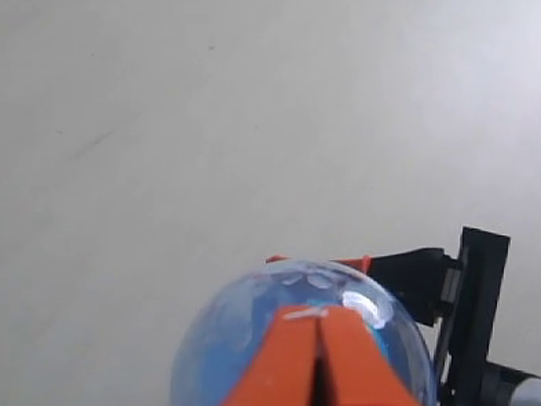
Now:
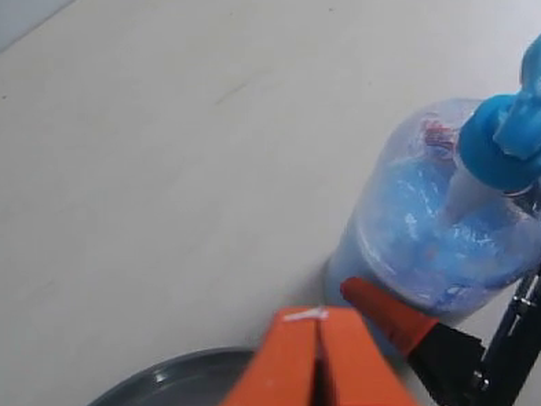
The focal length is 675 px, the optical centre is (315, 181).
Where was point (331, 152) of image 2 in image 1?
[219, 194]
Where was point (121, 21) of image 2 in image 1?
out of view
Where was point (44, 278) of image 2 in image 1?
out of view
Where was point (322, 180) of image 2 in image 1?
[210, 228]
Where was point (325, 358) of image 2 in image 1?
on the gripper
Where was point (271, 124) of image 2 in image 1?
[150, 166]
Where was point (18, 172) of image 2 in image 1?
out of view
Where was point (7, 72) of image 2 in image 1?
out of view
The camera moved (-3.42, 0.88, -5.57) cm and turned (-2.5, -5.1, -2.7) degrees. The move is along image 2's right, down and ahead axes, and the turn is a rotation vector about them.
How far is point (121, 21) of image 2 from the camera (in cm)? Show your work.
Same point in image 1: out of view, so can't triangulate
Estimated depth ≈ 53.4 cm
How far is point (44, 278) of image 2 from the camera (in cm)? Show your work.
Same point in image 1: out of view, so can't triangulate
Estimated depth ≈ 44.1 cm
